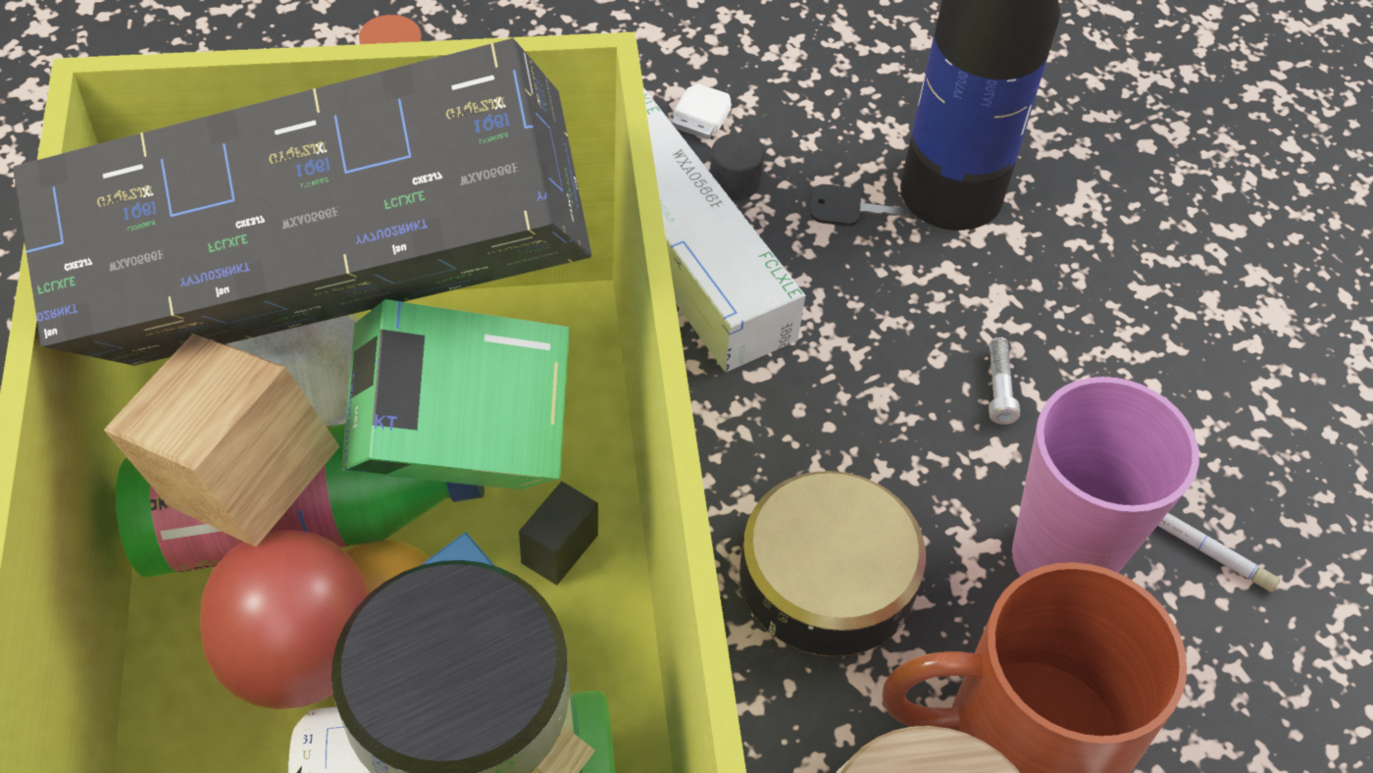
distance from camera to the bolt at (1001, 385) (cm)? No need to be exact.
Approximately 83 cm.
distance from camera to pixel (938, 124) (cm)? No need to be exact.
Approximately 85 cm.
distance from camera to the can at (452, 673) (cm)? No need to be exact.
Approximately 57 cm.
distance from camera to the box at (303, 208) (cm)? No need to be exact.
Approximately 61 cm.
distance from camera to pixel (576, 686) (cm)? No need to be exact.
Approximately 73 cm.
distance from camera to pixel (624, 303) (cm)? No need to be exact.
Approximately 80 cm.
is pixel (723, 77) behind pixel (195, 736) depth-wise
Yes.
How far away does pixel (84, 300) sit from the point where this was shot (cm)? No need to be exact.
Approximately 62 cm.
